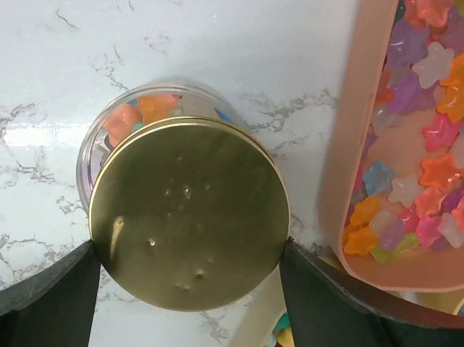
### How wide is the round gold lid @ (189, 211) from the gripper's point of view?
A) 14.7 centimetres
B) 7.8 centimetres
B) 7.8 centimetres

